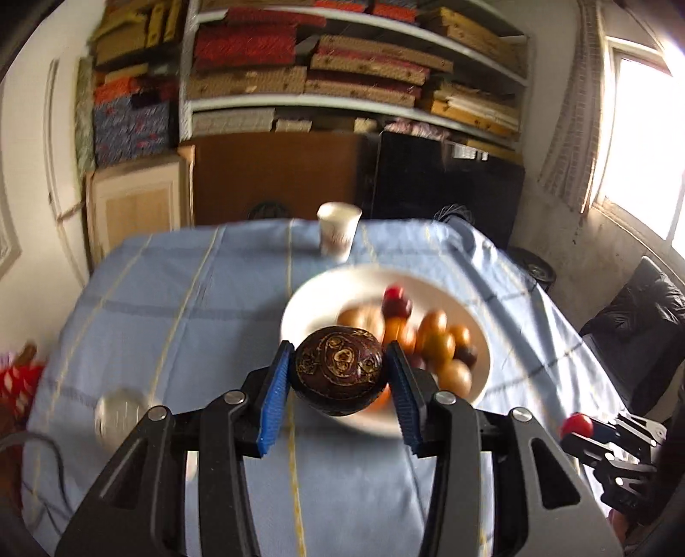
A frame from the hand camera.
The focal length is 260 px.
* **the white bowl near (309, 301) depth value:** 33cm.
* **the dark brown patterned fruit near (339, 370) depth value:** 10cm.
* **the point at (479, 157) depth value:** 117cm.
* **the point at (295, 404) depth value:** 24cm.
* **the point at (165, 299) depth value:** 33cm.
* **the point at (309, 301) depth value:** 33cm.
